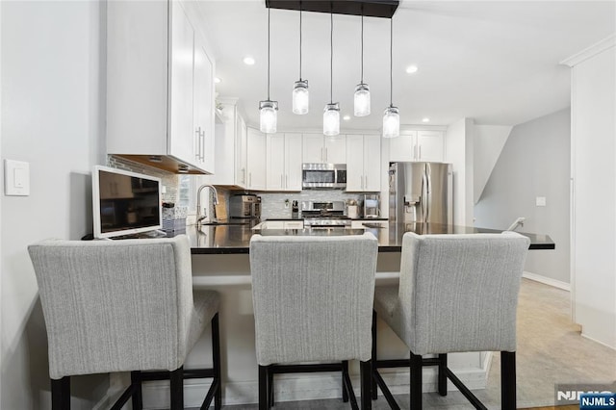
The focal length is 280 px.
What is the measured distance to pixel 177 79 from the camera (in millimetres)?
1561

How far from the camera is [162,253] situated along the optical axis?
0.93 m

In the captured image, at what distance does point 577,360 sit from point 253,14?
11.1 ft

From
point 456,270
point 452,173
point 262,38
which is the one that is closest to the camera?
point 456,270

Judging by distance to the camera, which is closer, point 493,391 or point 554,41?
point 493,391

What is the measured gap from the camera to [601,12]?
189cm

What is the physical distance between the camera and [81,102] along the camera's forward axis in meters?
1.31

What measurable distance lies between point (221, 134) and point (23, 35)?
7.72ft

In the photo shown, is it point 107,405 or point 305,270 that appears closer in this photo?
point 305,270

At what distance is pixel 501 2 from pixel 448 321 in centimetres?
197

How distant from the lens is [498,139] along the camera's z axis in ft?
15.1

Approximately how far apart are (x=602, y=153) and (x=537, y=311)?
173 cm

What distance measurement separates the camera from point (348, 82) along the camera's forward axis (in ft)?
9.46

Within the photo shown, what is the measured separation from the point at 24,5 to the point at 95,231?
0.84m

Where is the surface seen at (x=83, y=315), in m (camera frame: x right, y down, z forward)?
(-0.75, 0.37, 0.95)

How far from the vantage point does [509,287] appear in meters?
1.11

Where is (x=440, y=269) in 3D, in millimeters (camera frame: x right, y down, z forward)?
(495, 239, 1062)

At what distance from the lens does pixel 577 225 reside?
246cm

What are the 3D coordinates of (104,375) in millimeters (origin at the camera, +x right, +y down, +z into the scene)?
(-1072, 900, 1497)

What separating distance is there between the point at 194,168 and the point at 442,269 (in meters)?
1.77

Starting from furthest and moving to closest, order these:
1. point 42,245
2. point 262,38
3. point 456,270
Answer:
point 262,38, point 456,270, point 42,245

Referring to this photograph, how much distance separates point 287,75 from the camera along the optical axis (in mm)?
2740
